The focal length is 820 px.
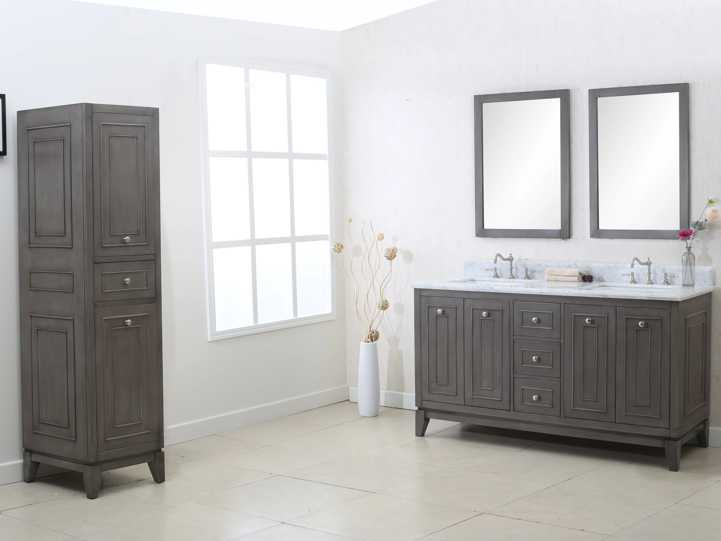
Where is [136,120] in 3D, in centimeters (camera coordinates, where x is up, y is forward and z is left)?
(77, 421, 116)

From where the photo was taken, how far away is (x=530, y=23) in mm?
5413

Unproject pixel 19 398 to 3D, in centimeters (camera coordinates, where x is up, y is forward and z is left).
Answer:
(-70, 442, 185)

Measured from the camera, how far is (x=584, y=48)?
5.21 m

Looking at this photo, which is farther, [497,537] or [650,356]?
[650,356]

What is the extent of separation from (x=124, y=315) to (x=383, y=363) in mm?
2489

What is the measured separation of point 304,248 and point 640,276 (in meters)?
2.37

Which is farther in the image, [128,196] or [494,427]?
[494,427]

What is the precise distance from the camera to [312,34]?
6.08 metres

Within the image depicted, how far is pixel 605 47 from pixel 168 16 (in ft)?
8.99

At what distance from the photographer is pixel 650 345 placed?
4.47 metres

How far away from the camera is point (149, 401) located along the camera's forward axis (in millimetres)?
4334

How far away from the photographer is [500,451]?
16.1ft

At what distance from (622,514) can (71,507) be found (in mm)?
2628

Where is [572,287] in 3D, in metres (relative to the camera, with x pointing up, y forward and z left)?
(-0.10, 4.86, -1.26)

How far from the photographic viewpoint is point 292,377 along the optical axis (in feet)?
19.6

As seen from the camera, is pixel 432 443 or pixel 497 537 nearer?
pixel 497 537

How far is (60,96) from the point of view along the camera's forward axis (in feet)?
15.0

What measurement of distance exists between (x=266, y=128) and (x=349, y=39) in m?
1.12

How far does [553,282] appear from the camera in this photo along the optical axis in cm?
514

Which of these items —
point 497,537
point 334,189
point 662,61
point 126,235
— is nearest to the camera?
point 497,537

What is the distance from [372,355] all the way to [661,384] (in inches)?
83.3

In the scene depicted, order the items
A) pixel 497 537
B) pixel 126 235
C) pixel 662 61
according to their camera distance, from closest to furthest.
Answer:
pixel 497 537 → pixel 126 235 → pixel 662 61
